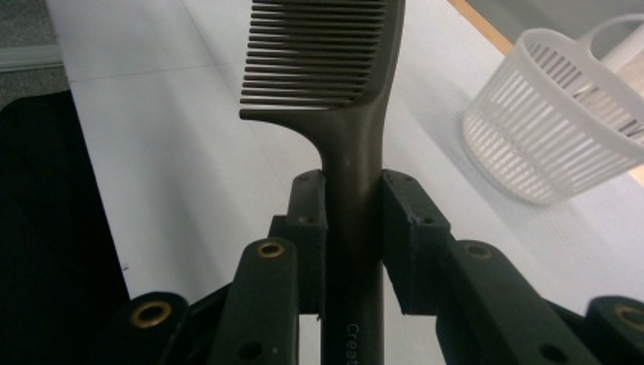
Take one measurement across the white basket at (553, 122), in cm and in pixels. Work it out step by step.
Actual span ≈ 15.1 cm
Opposite edges: (553, 32), (553, 201)
Span in pixels = 201 - 32 = 169 px
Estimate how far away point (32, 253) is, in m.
0.206
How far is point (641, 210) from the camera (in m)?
0.350
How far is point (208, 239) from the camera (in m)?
0.203
